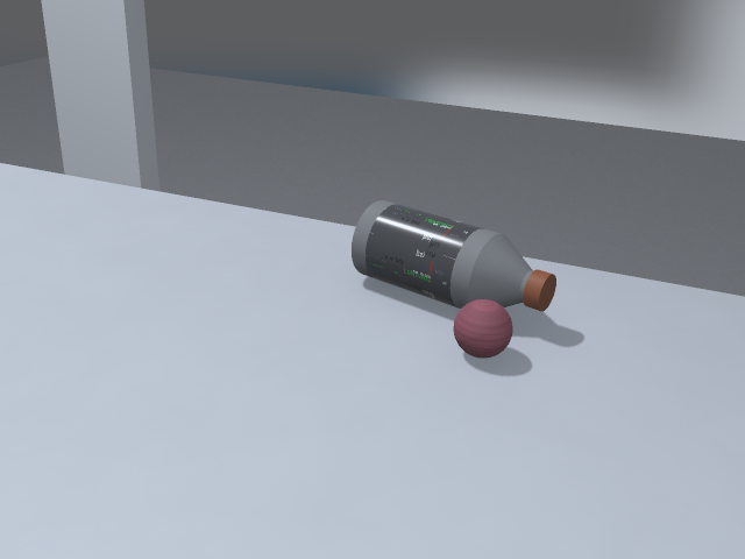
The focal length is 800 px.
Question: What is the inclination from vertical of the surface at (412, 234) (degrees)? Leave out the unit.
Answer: 47

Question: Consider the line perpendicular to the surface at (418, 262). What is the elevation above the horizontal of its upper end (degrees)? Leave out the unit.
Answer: 12

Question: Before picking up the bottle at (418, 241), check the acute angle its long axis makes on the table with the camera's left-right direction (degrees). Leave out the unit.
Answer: 37

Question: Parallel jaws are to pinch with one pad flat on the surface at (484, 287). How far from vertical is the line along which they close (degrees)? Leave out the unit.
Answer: 86

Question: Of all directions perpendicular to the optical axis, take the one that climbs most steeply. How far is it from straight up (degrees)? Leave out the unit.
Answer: 25

